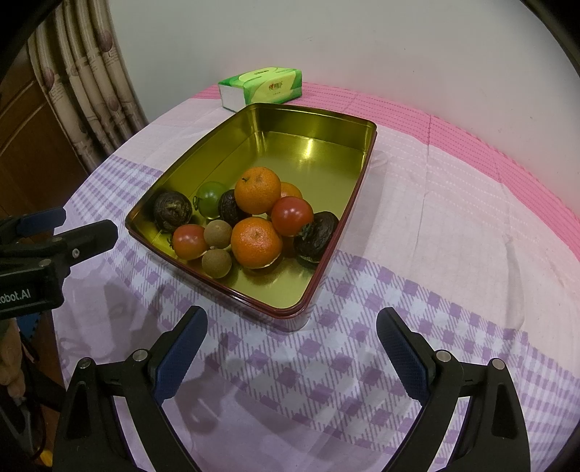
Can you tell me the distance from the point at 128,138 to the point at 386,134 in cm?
118.1

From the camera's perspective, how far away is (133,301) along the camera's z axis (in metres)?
0.172

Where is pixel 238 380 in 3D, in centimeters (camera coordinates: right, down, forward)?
(-3.7, 9.7, 13.6)

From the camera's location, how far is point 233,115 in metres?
0.246

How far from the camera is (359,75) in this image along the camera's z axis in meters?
0.361

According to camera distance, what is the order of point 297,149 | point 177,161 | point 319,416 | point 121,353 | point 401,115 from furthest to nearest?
point 401,115 > point 297,149 > point 177,161 > point 121,353 > point 319,416

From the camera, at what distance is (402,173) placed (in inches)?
9.57

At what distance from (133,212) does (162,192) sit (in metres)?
0.039

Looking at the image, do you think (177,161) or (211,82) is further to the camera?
(211,82)

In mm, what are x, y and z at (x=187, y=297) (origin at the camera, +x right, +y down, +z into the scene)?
(-88, 44, 173)

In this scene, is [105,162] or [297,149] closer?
[297,149]

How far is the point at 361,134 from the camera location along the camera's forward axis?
9.47 inches

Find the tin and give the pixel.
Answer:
(362, 153)

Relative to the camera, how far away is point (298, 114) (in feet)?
0.851

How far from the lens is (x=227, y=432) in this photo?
11.4 cm

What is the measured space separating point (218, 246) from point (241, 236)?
0.081ft

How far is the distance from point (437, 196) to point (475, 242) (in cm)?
7.2

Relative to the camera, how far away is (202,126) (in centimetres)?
33.6
